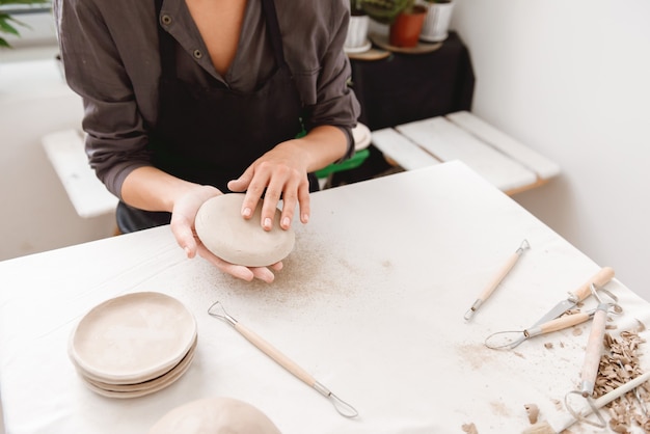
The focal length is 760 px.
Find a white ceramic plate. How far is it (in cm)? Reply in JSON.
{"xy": [132, 337], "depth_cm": 75.0}
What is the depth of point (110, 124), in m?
0.933
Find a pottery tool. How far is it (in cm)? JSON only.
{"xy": [282, 360], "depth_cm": 75.8}
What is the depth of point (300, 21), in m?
0.953
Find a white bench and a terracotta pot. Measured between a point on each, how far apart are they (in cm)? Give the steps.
White bench: pixel (465, 148), depth ≈ 145.3 cm
Terracotta pot: pixel (407, 27), depth ≈ 148.0 cm
Offset in the image plane ≈ 26.1 cm
Depth offset = 148.0 − 145.3 = 2.7 cm
Distance = √(offset in the image plane² + depth offset²) = √(26.1² + 2.7²) = 26.2 cm
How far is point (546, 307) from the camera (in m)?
0.828
